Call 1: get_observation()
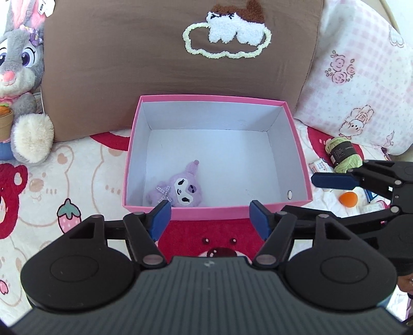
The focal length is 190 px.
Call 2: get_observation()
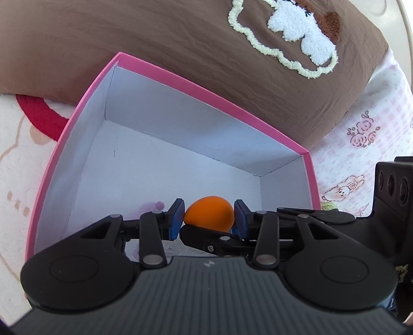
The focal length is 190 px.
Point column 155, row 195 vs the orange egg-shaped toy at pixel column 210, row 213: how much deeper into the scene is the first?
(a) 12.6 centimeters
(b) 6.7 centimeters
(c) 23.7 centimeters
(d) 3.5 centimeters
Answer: b
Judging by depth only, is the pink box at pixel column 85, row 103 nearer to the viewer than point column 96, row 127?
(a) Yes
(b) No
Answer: a
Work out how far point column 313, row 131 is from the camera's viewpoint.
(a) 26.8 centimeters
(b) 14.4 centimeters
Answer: a
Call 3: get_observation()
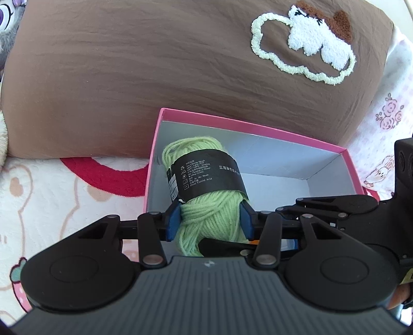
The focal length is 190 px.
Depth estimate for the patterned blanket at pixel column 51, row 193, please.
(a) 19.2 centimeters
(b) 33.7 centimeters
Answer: a
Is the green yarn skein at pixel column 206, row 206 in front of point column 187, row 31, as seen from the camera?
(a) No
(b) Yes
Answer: b
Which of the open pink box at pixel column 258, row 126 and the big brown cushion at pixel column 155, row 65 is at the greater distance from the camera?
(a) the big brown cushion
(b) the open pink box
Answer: b
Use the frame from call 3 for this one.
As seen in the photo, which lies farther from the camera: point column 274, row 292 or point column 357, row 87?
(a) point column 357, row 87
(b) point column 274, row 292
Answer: a
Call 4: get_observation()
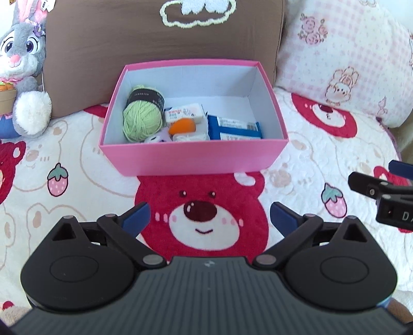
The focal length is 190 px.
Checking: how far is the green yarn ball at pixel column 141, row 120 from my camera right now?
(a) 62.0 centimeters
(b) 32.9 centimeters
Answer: b
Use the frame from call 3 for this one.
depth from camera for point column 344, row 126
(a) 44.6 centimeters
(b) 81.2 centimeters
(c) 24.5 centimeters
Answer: c
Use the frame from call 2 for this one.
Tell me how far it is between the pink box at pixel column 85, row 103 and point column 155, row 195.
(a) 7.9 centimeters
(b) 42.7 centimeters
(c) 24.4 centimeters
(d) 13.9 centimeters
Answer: d
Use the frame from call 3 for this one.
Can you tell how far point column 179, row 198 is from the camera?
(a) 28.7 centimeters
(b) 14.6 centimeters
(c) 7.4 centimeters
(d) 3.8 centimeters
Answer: b
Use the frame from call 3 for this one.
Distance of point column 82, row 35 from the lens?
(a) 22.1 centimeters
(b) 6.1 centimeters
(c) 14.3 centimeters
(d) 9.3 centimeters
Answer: c
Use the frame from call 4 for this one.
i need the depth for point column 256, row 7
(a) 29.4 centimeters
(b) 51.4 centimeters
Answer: a
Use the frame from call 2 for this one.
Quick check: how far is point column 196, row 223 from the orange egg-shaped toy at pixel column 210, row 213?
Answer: 1.5 centimeters
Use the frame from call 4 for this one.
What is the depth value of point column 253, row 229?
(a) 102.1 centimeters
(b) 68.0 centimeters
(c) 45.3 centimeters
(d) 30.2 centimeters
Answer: d
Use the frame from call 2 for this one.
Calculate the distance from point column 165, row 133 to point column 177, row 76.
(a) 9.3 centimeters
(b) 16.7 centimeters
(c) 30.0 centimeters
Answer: a
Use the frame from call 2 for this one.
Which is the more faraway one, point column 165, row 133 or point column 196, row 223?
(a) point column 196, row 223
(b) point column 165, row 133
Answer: b
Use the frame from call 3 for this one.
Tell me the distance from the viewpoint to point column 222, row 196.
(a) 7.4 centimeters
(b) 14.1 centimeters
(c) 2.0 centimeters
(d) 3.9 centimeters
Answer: b
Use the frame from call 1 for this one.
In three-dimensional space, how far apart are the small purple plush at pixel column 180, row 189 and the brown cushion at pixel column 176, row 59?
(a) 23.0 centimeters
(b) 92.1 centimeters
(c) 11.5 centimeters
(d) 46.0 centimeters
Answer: a
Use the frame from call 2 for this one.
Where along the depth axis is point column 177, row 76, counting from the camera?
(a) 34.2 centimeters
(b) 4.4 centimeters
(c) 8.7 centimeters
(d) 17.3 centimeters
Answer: d
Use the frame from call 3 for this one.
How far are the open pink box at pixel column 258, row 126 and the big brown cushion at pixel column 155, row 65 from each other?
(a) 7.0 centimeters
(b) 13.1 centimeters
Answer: b
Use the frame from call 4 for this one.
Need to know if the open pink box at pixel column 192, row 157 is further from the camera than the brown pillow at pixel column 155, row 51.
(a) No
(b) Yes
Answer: a
